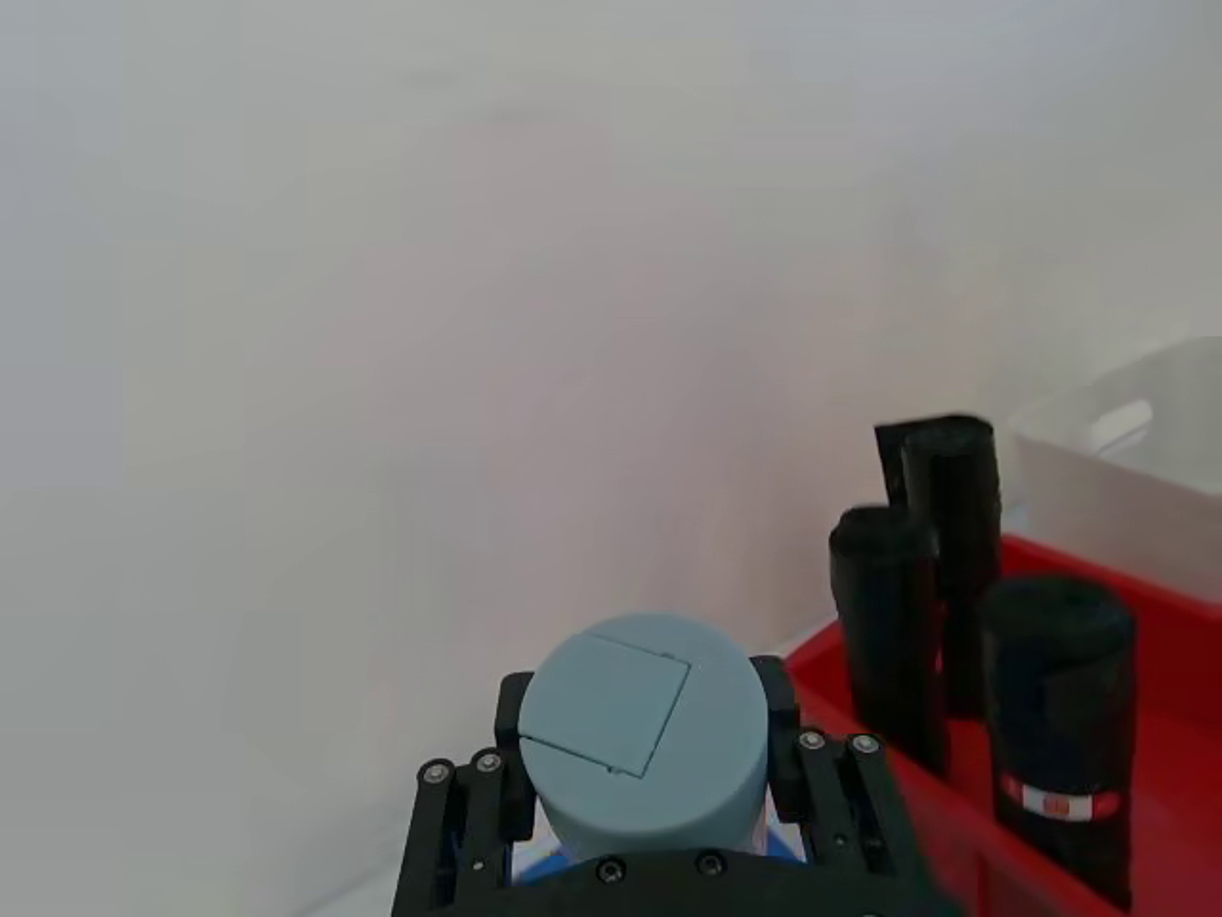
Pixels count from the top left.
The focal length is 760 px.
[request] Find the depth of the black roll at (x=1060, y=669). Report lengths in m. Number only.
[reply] 0.225
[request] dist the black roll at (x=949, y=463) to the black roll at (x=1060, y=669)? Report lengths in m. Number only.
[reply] 0.137
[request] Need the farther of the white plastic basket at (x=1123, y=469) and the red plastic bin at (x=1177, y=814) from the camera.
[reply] white plastic basket
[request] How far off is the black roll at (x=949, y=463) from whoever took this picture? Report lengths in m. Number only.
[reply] 0.347
